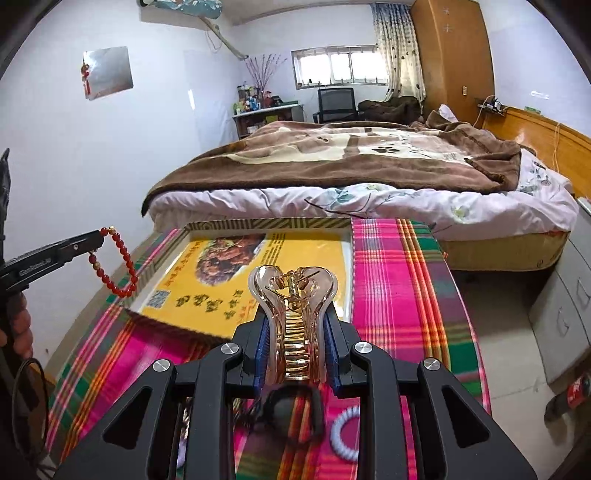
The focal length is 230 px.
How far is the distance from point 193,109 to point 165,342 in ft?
7.050

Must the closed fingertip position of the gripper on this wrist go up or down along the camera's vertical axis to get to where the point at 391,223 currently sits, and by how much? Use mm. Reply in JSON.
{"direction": "up", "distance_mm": 81}

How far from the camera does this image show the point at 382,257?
0.325m

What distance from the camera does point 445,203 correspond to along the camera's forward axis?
1.777 ft

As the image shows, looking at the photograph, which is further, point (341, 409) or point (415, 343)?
point (415, 343)

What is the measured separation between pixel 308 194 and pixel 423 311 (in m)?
0.496

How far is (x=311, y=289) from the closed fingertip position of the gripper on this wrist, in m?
0.028

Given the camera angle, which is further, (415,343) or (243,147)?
(243,147)

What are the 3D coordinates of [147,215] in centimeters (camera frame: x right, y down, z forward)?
(-106.8, -23.5, 140.5)

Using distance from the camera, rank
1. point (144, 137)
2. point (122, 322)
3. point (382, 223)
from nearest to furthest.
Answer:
point (122, 322) → point (382, 223) → point (144, 137)

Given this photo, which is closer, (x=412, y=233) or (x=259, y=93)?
(x=412, y=233)

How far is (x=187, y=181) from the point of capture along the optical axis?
805 mm

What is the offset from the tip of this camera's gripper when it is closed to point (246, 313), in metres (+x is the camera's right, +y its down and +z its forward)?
(-0.061, 0.046, 0.145)

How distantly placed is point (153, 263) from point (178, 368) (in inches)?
13.53

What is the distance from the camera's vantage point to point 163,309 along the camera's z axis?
29.5 centimetres

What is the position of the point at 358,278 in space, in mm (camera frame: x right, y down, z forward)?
(89, 41, 300)

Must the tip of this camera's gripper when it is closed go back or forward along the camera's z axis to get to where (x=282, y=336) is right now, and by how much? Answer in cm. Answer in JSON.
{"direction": "back", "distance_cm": 3.3}

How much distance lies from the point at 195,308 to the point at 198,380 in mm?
261

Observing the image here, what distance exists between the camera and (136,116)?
3.718 ft

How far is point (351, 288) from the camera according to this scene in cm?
28.5

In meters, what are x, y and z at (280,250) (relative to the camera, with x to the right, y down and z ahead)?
(-0.021, 0.005, 0.366)

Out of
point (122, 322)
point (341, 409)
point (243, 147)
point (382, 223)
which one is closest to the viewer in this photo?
point (341, 409)

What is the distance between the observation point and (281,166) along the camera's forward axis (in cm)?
86.7

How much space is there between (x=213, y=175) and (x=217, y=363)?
2.971 feet

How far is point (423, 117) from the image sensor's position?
1.935 meters

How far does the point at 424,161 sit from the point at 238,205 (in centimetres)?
77.8

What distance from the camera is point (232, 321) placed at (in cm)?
26.7
